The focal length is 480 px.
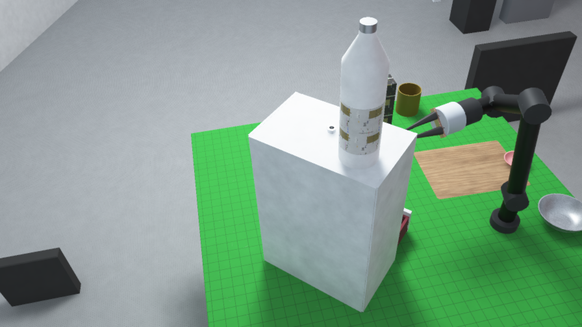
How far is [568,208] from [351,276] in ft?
2.588

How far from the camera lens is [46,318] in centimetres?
212.3

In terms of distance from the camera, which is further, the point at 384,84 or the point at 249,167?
the point at 249,167

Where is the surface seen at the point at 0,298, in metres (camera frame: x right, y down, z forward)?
(-1.335, 0.619, 2.208)

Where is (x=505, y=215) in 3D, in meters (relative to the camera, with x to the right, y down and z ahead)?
(0.640, 0.154, 1.433)

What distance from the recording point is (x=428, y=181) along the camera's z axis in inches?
64.53

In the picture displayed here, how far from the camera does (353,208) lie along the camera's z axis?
1044 mm

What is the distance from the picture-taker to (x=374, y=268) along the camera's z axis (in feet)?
3.983

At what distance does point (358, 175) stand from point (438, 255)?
0.568 m

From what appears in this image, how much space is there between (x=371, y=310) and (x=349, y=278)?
14.2 cm

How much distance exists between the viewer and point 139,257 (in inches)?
92.31

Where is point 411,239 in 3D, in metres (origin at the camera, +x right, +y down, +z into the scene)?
(0.366, 0.232, 1.461)

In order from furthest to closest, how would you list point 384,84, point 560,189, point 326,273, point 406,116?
point 406,116, point 560,189, point 326,273, point 384,84

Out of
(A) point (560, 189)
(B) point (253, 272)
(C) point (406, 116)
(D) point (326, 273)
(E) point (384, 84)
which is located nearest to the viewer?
(E) point (384, 84)

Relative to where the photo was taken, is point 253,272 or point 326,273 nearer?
point 326,273

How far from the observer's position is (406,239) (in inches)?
57.60

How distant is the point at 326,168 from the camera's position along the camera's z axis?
1015 millimetres

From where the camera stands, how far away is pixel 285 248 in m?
1.315

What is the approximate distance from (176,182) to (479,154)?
1662 millimetres

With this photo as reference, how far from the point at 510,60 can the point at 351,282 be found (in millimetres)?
1994

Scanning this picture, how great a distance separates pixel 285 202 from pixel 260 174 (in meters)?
0.093

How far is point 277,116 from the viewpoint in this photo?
1154mm

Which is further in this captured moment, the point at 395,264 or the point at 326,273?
the point at 395,264
